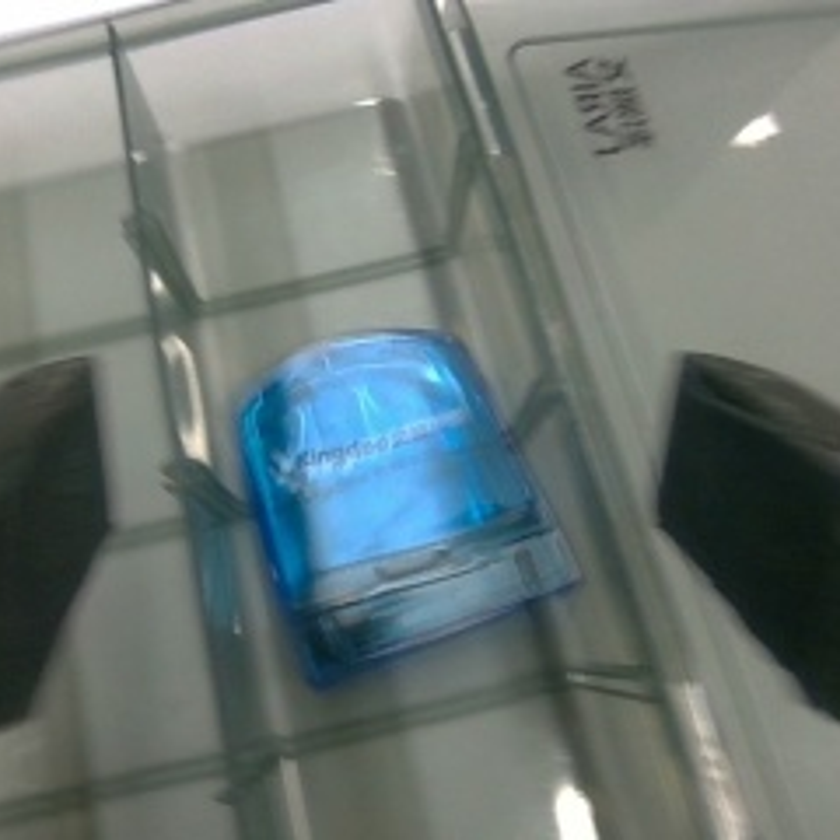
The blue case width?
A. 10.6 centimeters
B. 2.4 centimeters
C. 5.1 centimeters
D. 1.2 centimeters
C.
